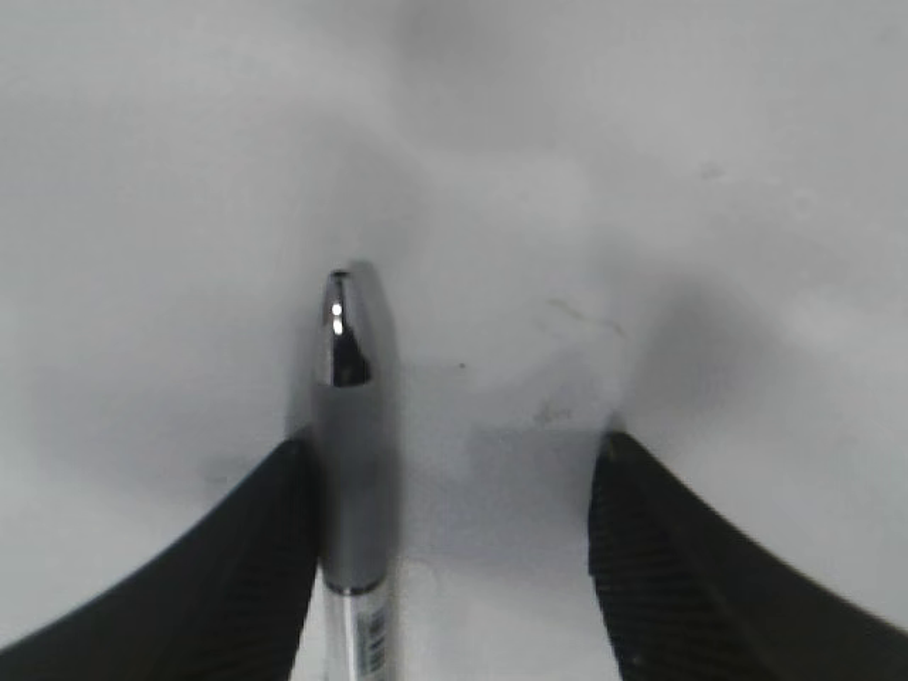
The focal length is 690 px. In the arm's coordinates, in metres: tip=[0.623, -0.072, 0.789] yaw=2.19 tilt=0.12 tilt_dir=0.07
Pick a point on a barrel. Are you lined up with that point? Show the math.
Barrel: at (351, 470)
Spot straight below the gripper: (450, 459)
Error right in the image ≈ -0.015 m
Error up in the image ≈ 0.005 m
Image right, in the arm's axes = (cos(yaw), sin(yaw)) = (cos(2.19), sin(2.19)) = (-0.580, 0.814)
Image up, in the arm's axes = (-sin(yaw), cos(yaw)) = (-0.814, -0.580)
Move = error right × image right + error up × image up = -0.015 × (-0.580, 0.814) + 0.005 × (-0.814, -0.580) = (0.005, -0.015) m
Target = tip + move = (0.623, -0.072) + (0.005, -0.015) = (0.628, -0.087) m
Distance to move = √(0.005² + (-0.015)²) = 0.016 m
Lined up (within 0.02 m)? 0.016 < 0.02, so yes
